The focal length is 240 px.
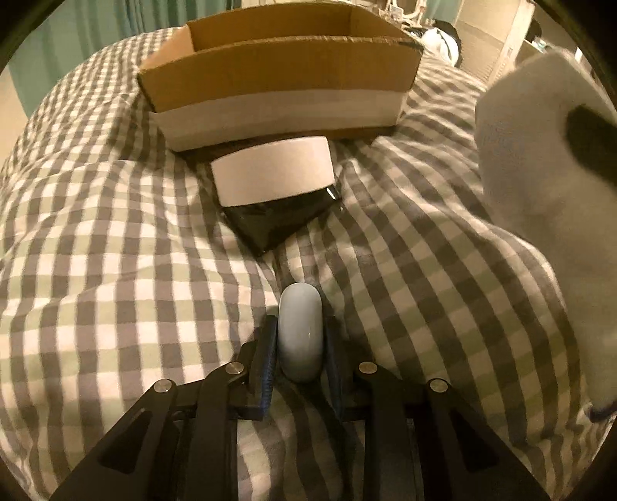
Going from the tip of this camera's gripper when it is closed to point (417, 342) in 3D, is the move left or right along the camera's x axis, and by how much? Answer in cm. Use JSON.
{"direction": "right", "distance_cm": 4.8}

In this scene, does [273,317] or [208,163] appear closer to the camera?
[273,317]

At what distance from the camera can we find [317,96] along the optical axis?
0.485 feet

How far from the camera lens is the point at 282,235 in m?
0.15

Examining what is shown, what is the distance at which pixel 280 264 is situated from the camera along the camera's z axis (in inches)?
5.93

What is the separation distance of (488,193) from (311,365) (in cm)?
12.7

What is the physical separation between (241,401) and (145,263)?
86mm

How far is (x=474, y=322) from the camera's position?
0.236ft

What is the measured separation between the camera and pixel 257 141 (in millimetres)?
185

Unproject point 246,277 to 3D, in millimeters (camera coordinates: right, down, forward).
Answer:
(-31, 8, 140)

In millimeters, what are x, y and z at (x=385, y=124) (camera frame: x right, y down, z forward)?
(81, -130, 183)

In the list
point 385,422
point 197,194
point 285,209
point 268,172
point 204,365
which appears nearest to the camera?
point 385,422

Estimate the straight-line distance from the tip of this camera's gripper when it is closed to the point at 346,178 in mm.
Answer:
113

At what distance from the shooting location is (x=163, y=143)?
17.1 centimetres

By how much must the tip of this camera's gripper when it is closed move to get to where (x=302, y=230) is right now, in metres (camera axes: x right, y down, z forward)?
(0.002, -0.057, 0.023)

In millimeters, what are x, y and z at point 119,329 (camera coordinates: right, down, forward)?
(-77, 28, 78)

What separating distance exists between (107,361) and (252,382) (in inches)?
2.45

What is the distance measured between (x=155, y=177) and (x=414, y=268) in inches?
7.40

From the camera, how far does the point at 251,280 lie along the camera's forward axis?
0.14 metres

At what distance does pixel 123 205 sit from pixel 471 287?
18.9 centimetres

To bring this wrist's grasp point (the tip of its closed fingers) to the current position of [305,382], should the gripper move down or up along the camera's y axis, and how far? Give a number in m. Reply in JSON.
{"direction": "down", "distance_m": 0.022}

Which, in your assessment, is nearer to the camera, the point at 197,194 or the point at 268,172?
the point at 268,172

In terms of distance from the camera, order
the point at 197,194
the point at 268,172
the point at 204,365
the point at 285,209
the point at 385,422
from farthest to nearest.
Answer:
the point at 197,194
the point at 285,209
the point at 268,172
the point at 204,365
the point at 385,422

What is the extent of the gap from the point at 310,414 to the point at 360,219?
109mm

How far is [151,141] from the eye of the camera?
0.573ft

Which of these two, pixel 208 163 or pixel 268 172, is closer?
pixel 268 172

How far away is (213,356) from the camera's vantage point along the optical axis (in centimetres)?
9.5
